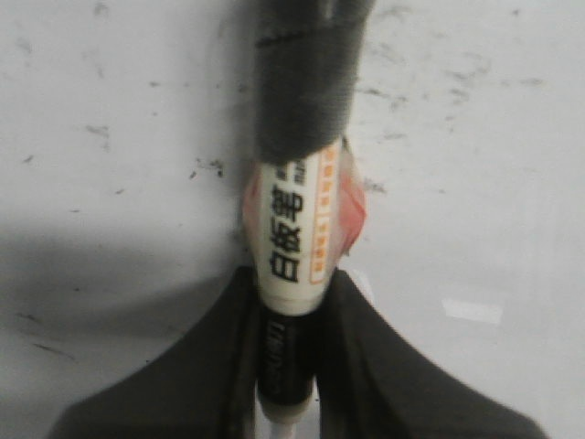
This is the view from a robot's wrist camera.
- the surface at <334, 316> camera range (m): 0.096
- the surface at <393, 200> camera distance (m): 0.125
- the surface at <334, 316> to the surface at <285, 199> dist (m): 0.028
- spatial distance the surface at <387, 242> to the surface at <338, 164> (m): 0.049
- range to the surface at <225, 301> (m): 0.101
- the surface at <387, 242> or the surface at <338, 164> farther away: surface at <387, 242>
